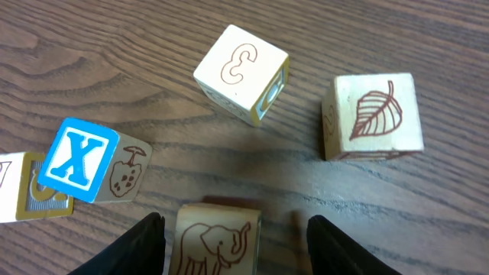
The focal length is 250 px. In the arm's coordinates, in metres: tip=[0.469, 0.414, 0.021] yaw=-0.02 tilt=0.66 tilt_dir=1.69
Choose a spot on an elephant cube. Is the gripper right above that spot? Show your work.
Elephant cube: at (216, 241)
Going straight down, the gripper lands at: (241, 227)
Gap right in the image ≈ -0.008 m
Gap up in the image ≈ -0.004 m
Image right, in the arm's axes = (cos(yaw), sin(yaw)) = (cos(-0.02), sin(-0.02)) = (1.000, -0.020)
Image up, in the arm's axes = (-sin(yaw), cos(yaw)) = (0.020, 1.000)
Move = gap right * image right + gap up * image up = -0.008 * (1.000, -0.020) + (-0.004) * (0.020, 1.000) = (-0.008, -0.004) m
Target = tip + move = (0.469, 0.414) + (-0.008, -0.004) = (0.461, 0.410) m
Distance to move = sqrt((-0.008)^2 + (-0.004)^2) = 0.009 m
Lined up (within 0.02 m)? 0.009 < 0.02, so yes
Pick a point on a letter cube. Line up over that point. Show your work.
Letter cube: at (31, 202)
Going straight down, the gripper lands at: (241, 227)
Gap right in the image ≈ -0.093 m
Gap up in the image ≈ 0.008 m
Image right, in the arm's axes = (cos(yaw), sin(yaw)) = (cos(-0.02), sin(-0.02)) = (1.000, -0.020)
Image up, in the arm's axes = (-sin(yaw), cos(yaw)) = (0.020, 1.000)
Move = gap right * image right + gap up * image up = -0.093 * (1.000, -0.020) + 0.008 * (0.020, 1.000) = (-0.093, 0.010) m
Target = tip + move = (0.469, 0.414) + (-0.093, 0.010) = (0.376, 0.424) m
Distance to move = sqrt((-0.093)^2 + 0.010^2) = 0.094 m
Lined up before the move (within 0.02 m)? 0.094 >= 0.02, so no
